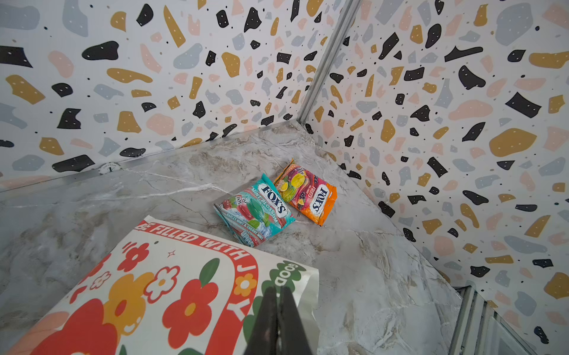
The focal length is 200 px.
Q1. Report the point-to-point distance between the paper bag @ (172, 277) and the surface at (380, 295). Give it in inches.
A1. 18.2 inches

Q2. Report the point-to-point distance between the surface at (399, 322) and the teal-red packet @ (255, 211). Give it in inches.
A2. 15.4 inches

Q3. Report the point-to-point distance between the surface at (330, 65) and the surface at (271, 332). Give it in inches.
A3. 29.2 inches

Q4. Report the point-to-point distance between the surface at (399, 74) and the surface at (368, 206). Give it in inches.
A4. 13.9 inches

